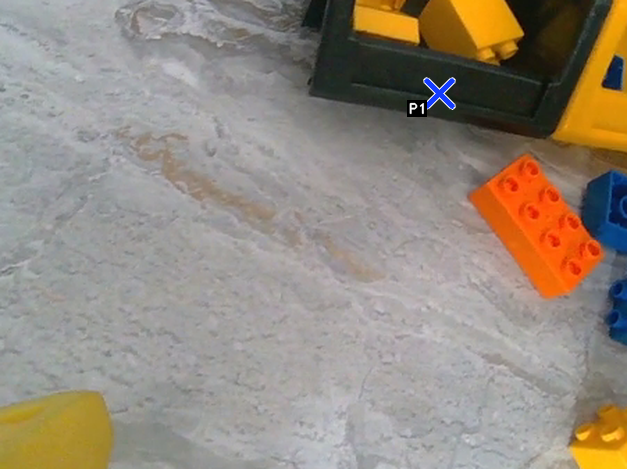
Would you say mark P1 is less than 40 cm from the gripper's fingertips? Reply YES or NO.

YES.

